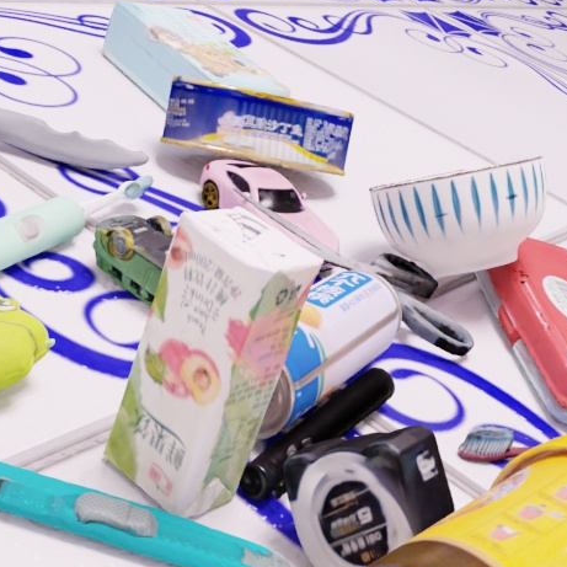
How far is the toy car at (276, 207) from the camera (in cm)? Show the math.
Edges: (200, 195), (352, 263)
Actual span: about 11.1 cm
Span in the image = sqrt((352 - 200)^2 + (263 - 195)^2) = 167 px
Focal length: about 1130 px
Distance from the camera = focal length * actual span / span in the image = 1130 * 11.1 / 167 = 75.1 cm
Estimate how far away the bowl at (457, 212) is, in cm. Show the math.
Edges: (379, 229), (545, 198)
Actual span: about 11.2 cm
Span in the image = sqrt((545 - 379)^2 + (229 - 198)^2) = 169 px
Distance from the camera = focal length * actual span / span in the image = 1130 * 11.2 / 169 = 74.9 cm
